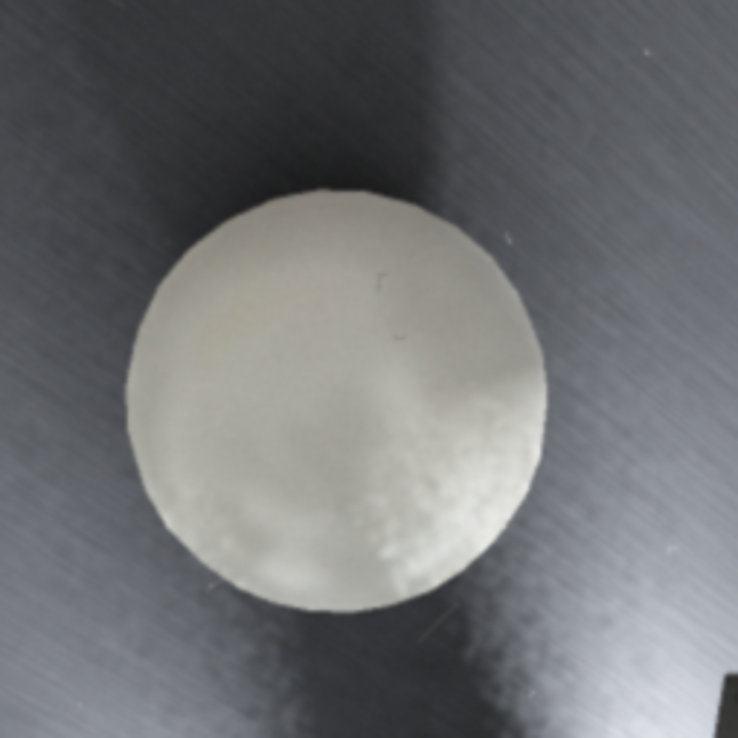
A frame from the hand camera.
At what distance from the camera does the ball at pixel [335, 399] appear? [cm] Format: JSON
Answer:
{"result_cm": 15.8}
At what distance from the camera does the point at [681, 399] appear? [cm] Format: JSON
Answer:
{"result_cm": 23.2}
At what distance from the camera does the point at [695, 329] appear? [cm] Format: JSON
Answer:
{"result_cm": 22.6}
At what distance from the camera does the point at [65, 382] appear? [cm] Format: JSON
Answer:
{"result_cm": 22.3}
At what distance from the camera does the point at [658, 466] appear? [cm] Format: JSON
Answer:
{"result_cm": 23.8}
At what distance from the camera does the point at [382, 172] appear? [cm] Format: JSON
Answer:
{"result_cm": 21.1}
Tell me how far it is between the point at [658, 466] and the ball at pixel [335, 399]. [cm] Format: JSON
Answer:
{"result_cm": 10.3}
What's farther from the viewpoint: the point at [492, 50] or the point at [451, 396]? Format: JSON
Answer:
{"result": "point at [492, 50]"}
